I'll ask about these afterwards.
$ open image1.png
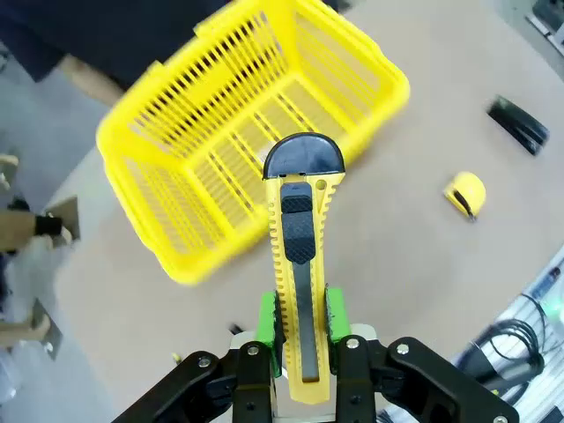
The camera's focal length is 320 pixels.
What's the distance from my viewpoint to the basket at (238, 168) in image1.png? The distance from the camera to the basket at (238, 168) in image1.png comes out to 54.0 cm.
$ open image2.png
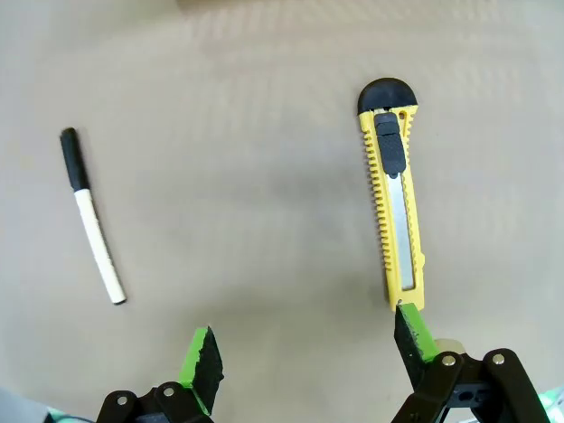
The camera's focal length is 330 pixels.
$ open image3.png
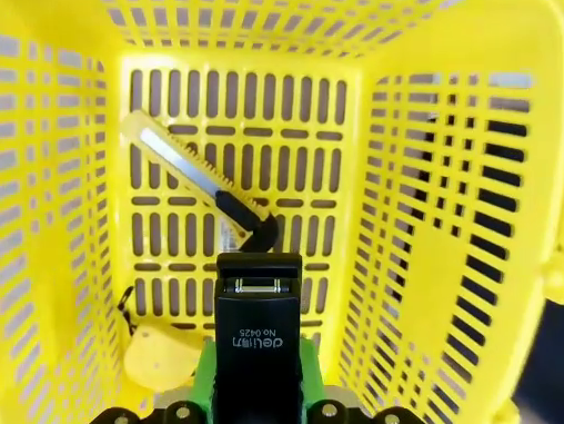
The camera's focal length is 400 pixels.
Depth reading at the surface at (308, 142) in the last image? From the lens, the surface at (308, 142) in the last image is about 30.5 cm away.
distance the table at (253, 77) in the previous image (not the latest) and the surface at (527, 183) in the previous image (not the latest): Taking depth into account, the table at (253, 77) in the previous image (not the latest) and the surface at (527, 183) in the previous image (not the latest) are 20.1 cm apart.
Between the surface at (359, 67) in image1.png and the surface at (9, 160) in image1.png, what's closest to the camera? Of the surface at (9, 160) in image1.png and the surface at (359, 67) in image1.png, the one nearer the lens is the surface at (359, 67) in image1.png.
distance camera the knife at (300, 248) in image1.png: In camera coordinates, the knife at (300, 248) in image1.png has a depth of 13.5 cm.
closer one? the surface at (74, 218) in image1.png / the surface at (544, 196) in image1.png Of the surface at (544, 196) in image1.png and the surface at (74, 218) in image1.png, the one nearer the lens is the surface at (544, 196) in image1.png.
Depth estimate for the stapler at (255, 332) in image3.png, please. Seen from the camera, the stapler at (255, 332) in image3.png lies at a depth of 11.3 cm.
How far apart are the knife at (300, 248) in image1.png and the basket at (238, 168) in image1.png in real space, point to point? A string stretched from the knife at (300, 248) in image1.png to the basket at (238, 168) in image1.png would measure 42.3 cm.
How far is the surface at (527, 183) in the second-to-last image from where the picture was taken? The scene depth at the surface at (527, 183) in the second-to-last image is 18.4 cm.
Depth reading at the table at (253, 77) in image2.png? The depth of the table at (253, 77) in image2.png is 19.6 cm.
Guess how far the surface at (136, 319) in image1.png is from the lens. The surface at (136, 319) in image1.png sits 56.1 cm from the camera.
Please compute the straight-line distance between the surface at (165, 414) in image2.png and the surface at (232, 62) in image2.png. The real-world distance between the surface at (165, 414) in image2.png and the surface at (232, 62) in image2.png is approximately 19.6 cm.
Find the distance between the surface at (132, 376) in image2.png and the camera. The surface at (132, 376) in image2.png has a depth from the camera of 22.5 cm.
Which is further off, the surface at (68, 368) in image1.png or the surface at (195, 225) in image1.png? Of the surface at (68, 368) in image1.png and the surface at (195, 225) in image1.png, the one farther from the camera is the surface at (68, 368) in image1.png.
